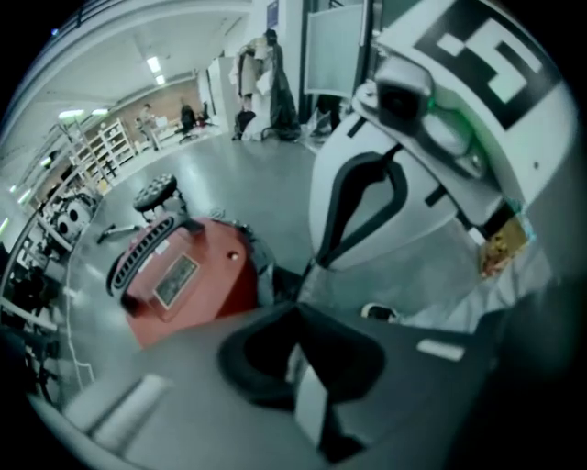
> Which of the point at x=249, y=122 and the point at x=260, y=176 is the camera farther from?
The point at x=249, y=122
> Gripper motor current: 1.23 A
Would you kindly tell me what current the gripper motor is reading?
The gripper motor current reads 1.23 A.
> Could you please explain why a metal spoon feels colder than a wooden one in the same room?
Metal conducts heat away from your hand faster than wood does.
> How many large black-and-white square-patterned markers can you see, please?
There is one such marker.
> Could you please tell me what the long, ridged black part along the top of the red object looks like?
A carrying handle
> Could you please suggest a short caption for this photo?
Fisheye robot view of an indoor workspace
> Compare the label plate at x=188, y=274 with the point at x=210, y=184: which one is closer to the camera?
The label plate at x=188, y=274
